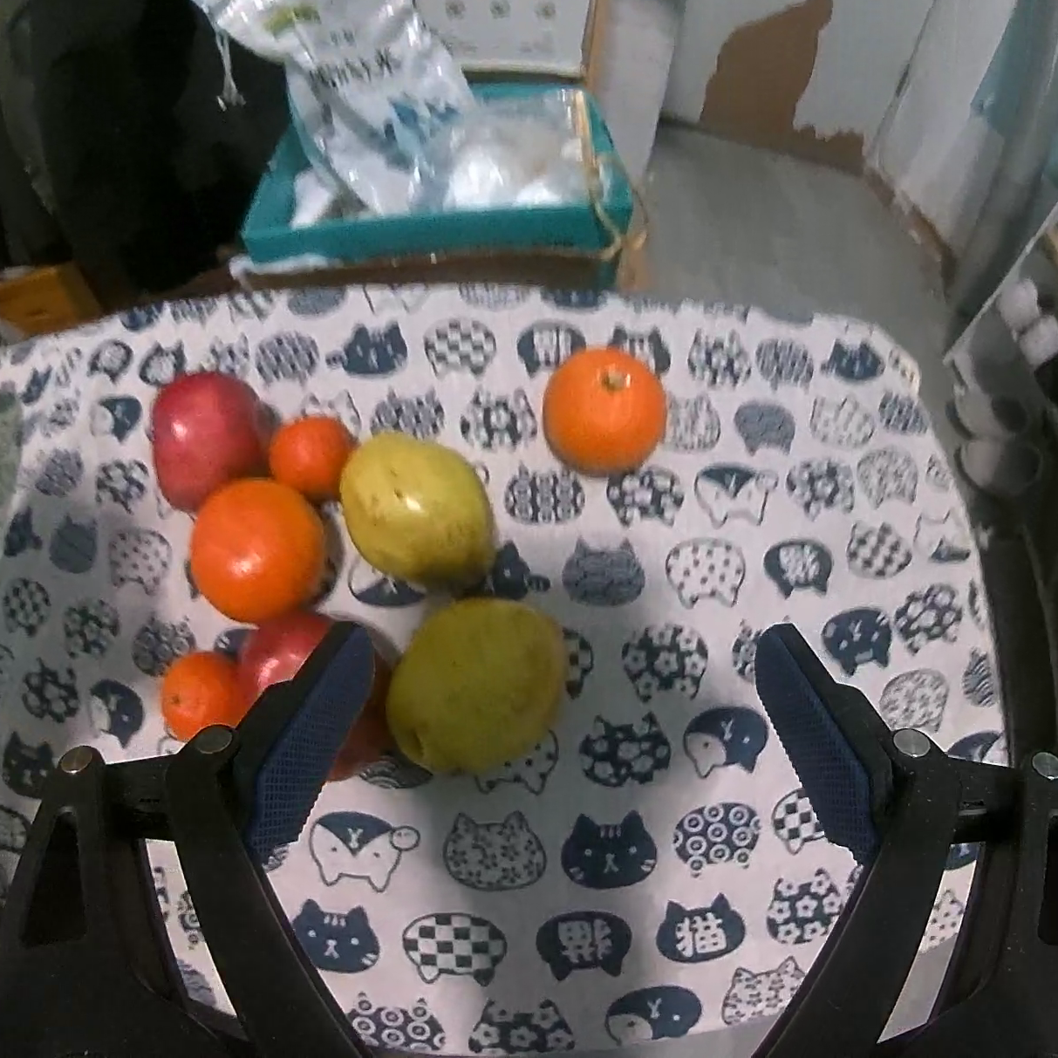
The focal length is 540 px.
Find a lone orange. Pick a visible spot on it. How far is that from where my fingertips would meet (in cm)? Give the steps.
Where the fingertips would meet: pixel (570, 637), depth ≈ 12.9 cm
Lone orange: pixel (604, 407), depth ≈ 24.8 cm
Forward = object depth − fingertip depth = 24.8 − 12.9 = 11.9 cm
Right of the fingertips ≈ 1.7 cm
Down from the fingertips ≈ -7.4 cm
Distance = √(forward² + right² + down²) = √(11.9² + 1.7² + (-7.4)²) = 14.1 cm
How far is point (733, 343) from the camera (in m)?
0.317
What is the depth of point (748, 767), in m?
0.218
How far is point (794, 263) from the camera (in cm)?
102.1
